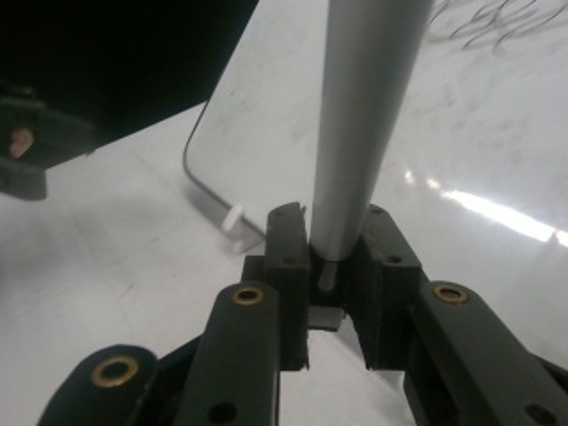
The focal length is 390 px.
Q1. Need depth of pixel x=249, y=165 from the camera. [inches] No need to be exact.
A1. 12 in, roughly.

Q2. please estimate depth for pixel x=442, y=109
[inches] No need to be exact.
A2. I'd say 8 in.

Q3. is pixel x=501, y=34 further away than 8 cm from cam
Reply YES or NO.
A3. YES

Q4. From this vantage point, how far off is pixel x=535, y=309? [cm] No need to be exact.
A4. I'd say 15 cm.

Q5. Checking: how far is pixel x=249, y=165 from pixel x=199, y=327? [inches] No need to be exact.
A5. That's roughly 5 in.

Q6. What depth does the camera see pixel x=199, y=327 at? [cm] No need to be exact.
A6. Depth: 25 cm.

